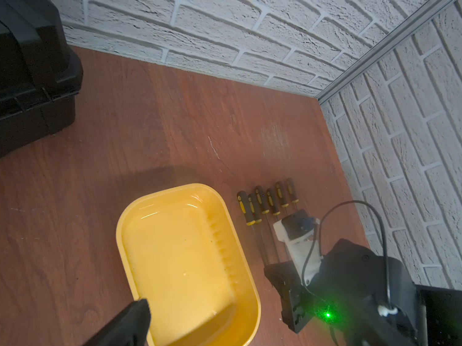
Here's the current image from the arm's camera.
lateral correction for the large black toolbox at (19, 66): left
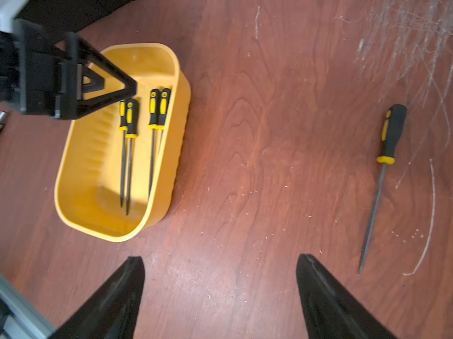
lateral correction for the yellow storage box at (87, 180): left
